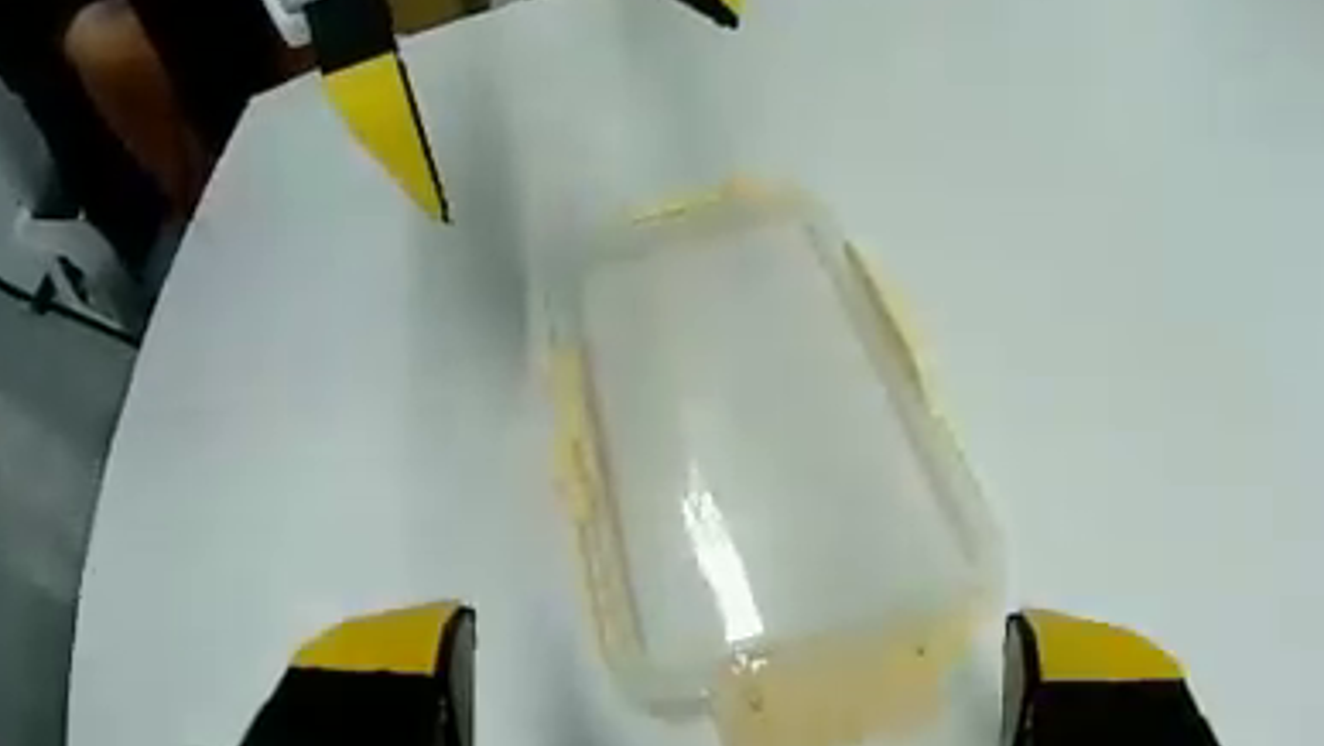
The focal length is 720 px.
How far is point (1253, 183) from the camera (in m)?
0.272
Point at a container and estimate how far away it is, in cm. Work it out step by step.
Location: (757, 467)
Edge pixels: (572, 521), (943, 424)
Size in pixels = sqrt((943 - 572)^2 + (521 - 424)^2) = 383 px
Physical size ≈ 11.4 cm
Depth = focal length * physical size / size in pixels = 720 * 11.4 / 383 = 21.4 cm
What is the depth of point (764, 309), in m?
0.248
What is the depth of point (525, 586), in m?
0.184
